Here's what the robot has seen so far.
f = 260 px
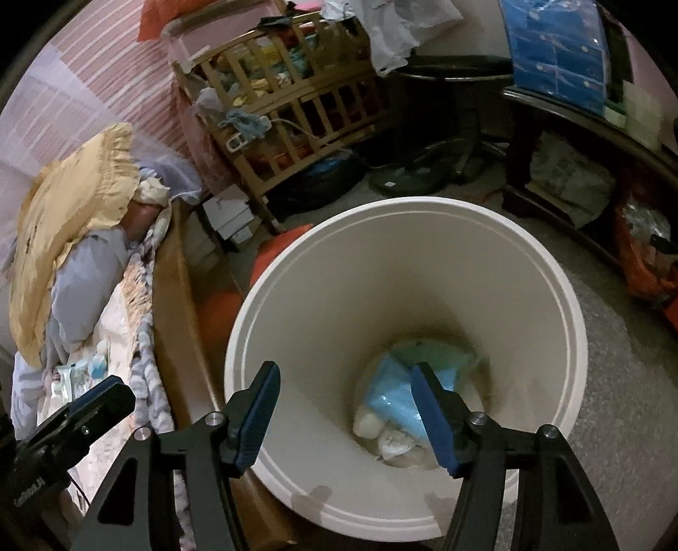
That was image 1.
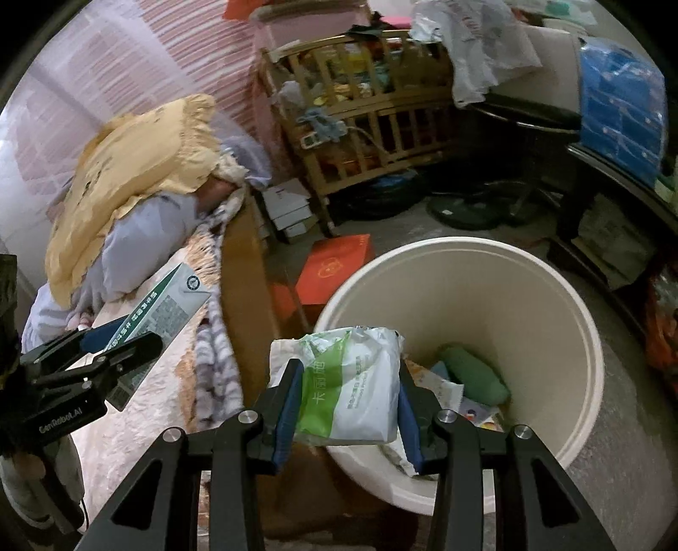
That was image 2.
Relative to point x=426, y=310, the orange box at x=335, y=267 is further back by 0.503 m.
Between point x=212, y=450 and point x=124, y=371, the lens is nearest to point x=212, y=450.
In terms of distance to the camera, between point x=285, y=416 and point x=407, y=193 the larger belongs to point x=407, y=193.
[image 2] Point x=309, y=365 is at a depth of 0.115 m.
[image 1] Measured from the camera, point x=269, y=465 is 0.138 m away.
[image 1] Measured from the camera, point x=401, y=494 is 0.152 m away.
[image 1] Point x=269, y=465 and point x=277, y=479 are 0.011 m apart.
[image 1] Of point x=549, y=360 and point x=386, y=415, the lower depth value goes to point x=549, y=360.
